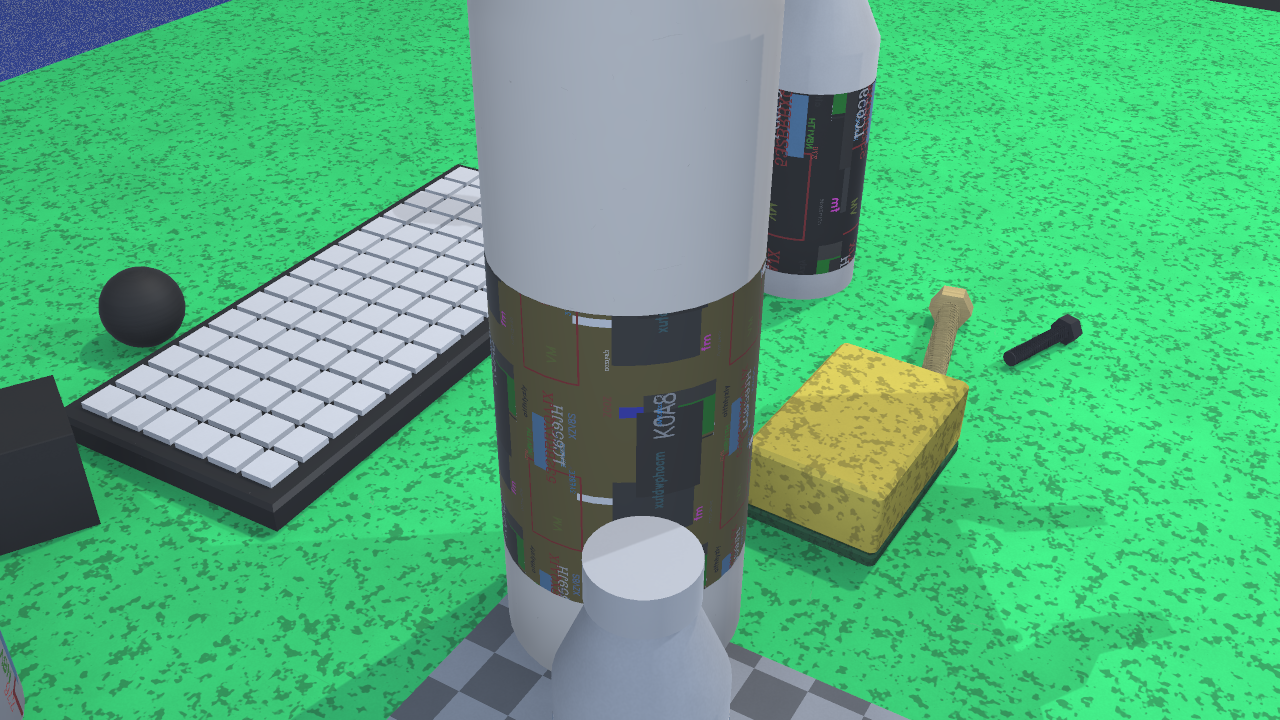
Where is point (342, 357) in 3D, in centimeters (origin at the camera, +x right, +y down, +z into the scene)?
(-14.0, -0.1, 58.9)

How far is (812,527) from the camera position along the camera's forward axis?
500mm

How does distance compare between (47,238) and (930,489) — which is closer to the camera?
(930,489)

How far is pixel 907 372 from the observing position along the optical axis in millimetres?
543

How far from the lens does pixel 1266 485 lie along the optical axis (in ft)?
1.768

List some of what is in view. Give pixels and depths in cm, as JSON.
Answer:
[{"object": "sponge", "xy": [855, 451], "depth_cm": 49.7}]

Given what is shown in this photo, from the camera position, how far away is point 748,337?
1.261ft

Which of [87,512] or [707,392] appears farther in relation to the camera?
[87,512]

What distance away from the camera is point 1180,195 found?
2.533ft

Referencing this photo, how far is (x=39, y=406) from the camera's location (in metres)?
0.500

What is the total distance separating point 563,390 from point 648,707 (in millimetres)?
105

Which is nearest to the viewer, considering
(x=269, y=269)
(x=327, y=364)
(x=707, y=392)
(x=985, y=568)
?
(x=707, y=392)

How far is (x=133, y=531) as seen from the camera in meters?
0.508

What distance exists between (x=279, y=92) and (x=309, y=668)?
559mm

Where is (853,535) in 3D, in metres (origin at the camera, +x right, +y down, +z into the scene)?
(0.084, 0.069, 0.490)

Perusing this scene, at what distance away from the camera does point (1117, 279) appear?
68.5 centimetres

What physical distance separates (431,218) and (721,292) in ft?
1.221

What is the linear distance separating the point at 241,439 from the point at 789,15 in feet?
1.038
